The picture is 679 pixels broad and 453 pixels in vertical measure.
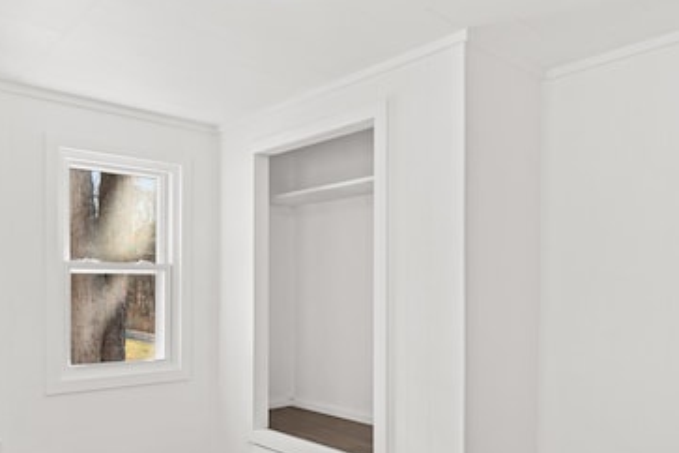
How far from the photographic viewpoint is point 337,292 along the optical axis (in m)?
4.70

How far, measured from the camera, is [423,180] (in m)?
2.75

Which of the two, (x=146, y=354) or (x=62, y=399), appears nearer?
(x=62, y=399)

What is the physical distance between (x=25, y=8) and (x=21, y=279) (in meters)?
1.39

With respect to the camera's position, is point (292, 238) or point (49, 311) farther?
point (292, 238)

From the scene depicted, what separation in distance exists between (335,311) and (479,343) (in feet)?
7.14

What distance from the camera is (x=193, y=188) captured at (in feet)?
12.2

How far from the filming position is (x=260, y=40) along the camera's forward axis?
260 centimetres

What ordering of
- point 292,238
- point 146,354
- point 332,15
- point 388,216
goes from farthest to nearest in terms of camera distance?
1. point 292,238
2. point 146,354
3. point 388,216
4. point 332,15

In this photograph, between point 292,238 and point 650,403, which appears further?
point 292,238

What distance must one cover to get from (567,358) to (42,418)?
265 cm

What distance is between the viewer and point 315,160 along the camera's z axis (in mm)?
4602

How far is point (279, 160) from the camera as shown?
478 cm

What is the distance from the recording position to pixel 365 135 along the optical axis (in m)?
4.22

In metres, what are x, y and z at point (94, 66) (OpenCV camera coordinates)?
(-1.15, -0.75, 2.76)

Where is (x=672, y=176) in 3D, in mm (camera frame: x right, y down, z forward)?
(1336, -185, 2751)

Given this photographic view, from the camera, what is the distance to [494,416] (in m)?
2.69

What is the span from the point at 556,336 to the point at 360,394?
1.86 m

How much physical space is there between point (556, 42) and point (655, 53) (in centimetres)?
40

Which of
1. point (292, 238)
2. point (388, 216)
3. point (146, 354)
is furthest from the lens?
point (292, 238)

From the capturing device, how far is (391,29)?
8.41 feet

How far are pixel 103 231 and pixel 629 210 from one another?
2675 mm

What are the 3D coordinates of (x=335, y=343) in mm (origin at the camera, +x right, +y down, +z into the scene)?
(-40, 919, 4666)
